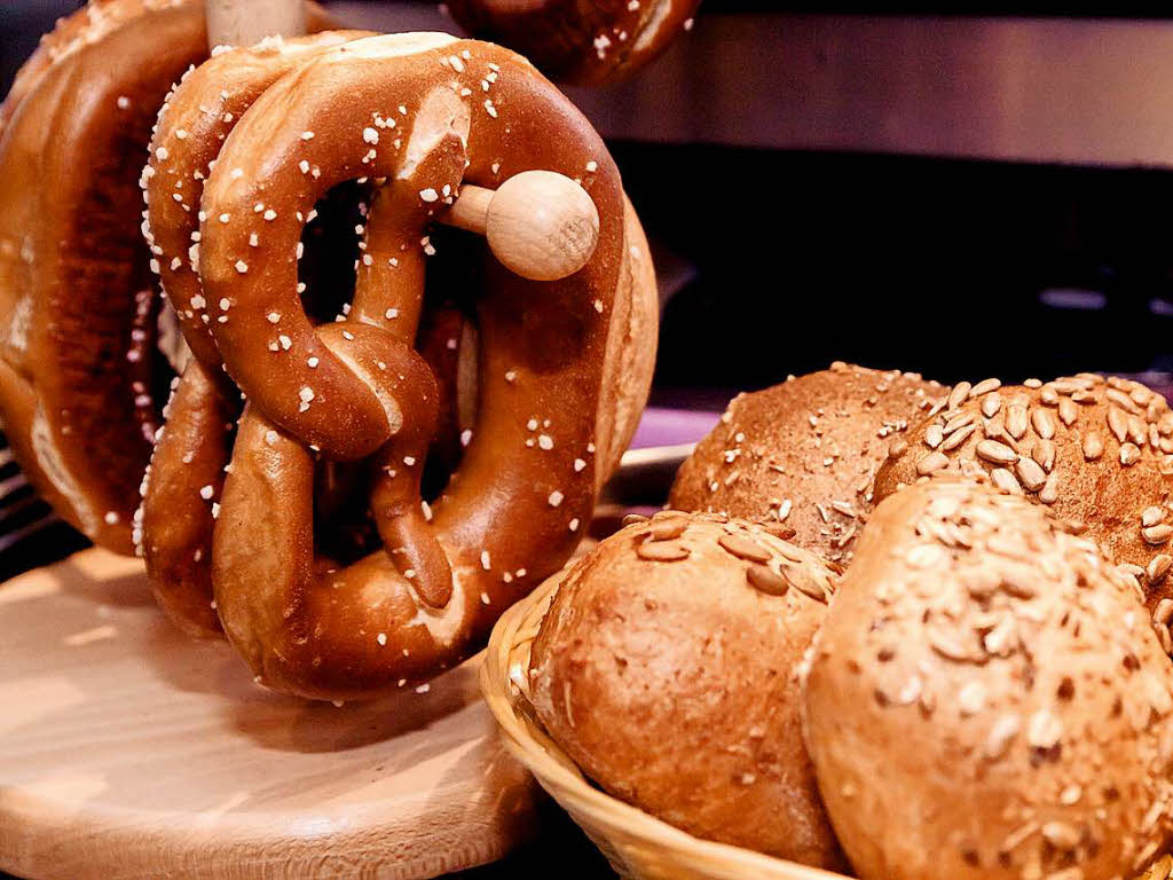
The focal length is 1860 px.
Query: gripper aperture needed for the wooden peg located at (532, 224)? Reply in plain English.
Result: The wooden peg located at (532, 224): about 24 millimetres.
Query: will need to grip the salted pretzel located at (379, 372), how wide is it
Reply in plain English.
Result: I'd say 99 millimetres.
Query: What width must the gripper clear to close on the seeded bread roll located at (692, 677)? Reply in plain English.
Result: I'd put it at 71 millimetres.
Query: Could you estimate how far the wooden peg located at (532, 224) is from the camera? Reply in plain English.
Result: Its depth is about 410 millimetres.
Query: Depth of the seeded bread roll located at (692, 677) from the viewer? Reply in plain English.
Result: Close to 374 millimetres.
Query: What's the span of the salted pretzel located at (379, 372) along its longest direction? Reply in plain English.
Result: 150 millimetres end to end.
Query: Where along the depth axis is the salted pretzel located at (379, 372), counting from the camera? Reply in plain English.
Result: Looks like 416 millimetres.
